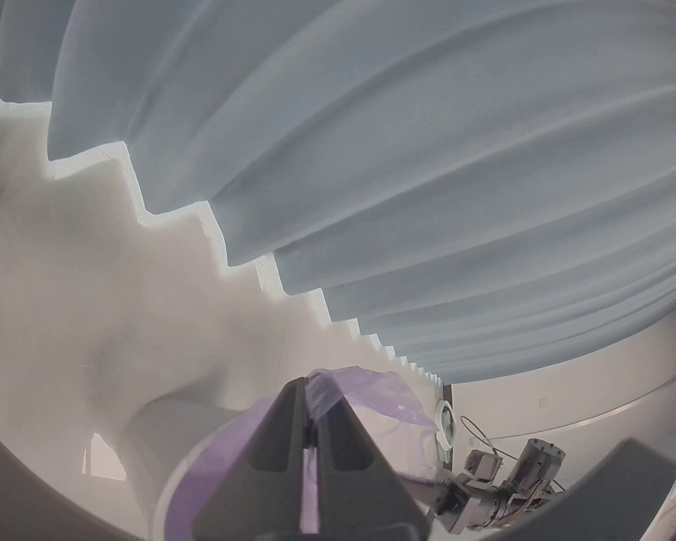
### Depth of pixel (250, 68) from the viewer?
approximately 16.8 cm

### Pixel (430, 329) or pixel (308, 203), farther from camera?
pixel (430, 329)

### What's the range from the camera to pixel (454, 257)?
approximately 50.9 cm

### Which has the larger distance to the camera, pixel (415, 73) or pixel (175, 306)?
pixel (175, 306)

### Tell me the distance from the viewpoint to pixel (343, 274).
approximately 47.9 cm

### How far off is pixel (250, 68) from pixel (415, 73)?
approximately 19.0 cm

